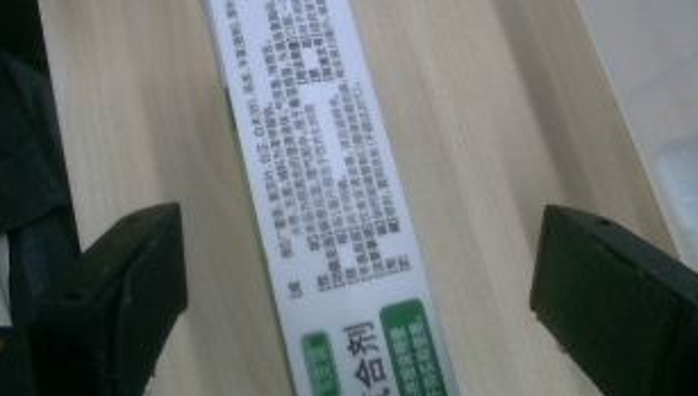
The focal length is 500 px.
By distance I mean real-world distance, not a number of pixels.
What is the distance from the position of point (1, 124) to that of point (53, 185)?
45 mm

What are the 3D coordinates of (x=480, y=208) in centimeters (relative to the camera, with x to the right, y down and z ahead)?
(4.9, 0.4, 19.1)

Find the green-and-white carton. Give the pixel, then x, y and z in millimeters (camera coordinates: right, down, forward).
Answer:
(333,208), at (-3, 2, 86)

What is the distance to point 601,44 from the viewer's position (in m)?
0.212

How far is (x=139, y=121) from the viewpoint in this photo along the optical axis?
0.179 meters

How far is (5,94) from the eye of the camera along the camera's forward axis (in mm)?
262

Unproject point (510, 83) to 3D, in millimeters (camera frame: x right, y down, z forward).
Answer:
(64, -46, 203)

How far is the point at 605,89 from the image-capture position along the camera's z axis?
0.209 m

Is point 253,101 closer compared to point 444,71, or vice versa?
point 253,101

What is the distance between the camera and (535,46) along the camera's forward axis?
0.208m

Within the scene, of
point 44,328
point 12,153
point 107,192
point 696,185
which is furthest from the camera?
point 12,153

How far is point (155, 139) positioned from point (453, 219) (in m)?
0.115

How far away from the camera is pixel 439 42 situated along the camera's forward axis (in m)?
0.202

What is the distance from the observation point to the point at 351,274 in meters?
0.085

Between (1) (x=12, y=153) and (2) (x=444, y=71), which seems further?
(1) (x=12, y=153)

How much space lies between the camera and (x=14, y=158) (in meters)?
0.249

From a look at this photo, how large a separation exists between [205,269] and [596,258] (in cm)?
12.8

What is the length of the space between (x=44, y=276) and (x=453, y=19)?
235mm
